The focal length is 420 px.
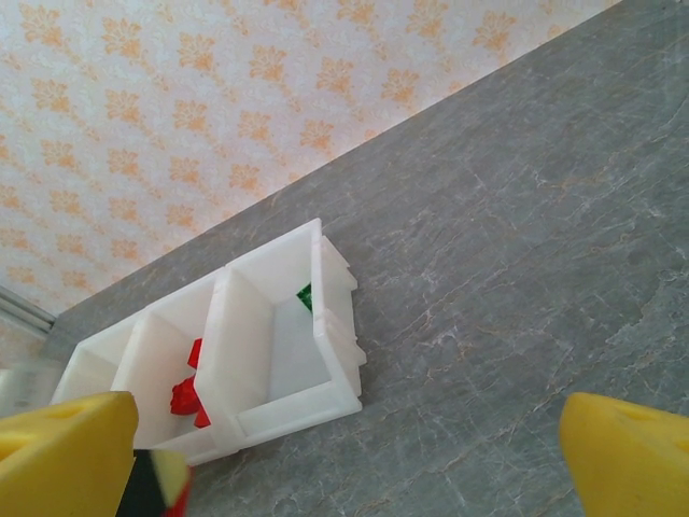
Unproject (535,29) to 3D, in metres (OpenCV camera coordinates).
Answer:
(0.252, -0.304, 0.562)

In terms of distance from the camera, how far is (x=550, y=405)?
0.908 ft

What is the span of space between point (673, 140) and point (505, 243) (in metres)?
0.16

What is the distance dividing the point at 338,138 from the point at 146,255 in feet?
1.39

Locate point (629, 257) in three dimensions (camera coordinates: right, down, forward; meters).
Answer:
(0.209, 0.002, 0.311)

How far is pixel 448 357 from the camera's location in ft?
1.11

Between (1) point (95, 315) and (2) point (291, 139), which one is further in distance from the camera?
(1) point (95, 315)

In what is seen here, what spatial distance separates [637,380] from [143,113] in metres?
0.66

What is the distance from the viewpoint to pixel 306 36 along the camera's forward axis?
0.56 m

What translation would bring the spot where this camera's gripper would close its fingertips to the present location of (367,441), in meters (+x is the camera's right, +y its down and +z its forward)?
(0.014, 0.111, 0.235)

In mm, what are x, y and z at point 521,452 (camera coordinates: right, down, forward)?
(111, 127, 268)

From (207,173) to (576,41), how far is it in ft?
1.82

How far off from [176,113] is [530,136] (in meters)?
0.49

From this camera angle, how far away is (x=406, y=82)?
60.4 cm

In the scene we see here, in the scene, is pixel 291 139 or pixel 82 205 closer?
pixel 291 139

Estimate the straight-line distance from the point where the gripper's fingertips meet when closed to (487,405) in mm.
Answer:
238

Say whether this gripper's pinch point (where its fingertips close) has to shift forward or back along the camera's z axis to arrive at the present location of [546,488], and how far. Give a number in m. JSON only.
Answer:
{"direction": "forward", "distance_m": 0.156}

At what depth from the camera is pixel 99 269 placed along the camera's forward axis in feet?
2.65

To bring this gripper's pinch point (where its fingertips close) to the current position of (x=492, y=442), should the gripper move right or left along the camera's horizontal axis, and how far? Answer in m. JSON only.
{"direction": "right", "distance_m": 0.096}

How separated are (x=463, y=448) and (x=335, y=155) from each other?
18.76 inches

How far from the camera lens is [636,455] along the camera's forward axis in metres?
0.07

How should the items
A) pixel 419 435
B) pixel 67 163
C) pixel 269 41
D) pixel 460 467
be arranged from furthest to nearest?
pixel 67 163 → pixel 269 41 → pixel 419 435 → pixel 460 467

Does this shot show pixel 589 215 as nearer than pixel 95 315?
Yes

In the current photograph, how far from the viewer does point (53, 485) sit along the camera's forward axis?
0.223 ft

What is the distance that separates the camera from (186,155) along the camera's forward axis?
66.2cm

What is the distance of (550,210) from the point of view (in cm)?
37.5

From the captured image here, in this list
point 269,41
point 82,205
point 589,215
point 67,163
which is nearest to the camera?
point 589,215
